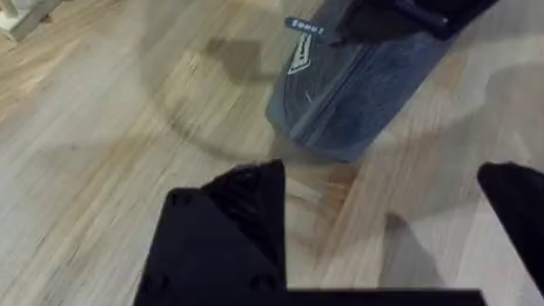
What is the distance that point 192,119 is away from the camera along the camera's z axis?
31.0 centimetres

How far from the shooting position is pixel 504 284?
296mm

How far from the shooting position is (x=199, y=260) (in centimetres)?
14.5

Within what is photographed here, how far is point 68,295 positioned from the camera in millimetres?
255

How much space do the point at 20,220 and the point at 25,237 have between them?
1.1 centimetres

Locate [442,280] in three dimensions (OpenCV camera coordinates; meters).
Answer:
(0.116, 0.087, 0.291)

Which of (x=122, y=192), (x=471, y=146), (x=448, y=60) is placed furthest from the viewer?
(x=448, y=60)

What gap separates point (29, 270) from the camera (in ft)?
0.843

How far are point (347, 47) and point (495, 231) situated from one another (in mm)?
178

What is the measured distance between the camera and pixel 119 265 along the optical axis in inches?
10.44

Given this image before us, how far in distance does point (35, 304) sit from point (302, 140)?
0.189 m

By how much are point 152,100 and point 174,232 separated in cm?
17.5

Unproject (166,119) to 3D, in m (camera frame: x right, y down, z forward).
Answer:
(-0.075, -0.024, 0.307)

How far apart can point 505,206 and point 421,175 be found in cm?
16.7

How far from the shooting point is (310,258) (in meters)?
0.284

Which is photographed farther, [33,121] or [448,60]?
[448,60]

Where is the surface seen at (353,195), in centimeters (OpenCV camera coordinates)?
(5.8, 3.1, 30.5)

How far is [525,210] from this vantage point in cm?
13.9

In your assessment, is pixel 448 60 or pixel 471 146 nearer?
pixel 471 146

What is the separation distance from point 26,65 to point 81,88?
0.042 m

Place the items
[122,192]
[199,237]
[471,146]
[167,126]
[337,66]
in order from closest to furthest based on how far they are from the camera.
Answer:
[199,237] → [337,66] → [122,192] → [167,126] → [471,146]

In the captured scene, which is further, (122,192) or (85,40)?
(85,40)

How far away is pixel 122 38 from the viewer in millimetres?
328
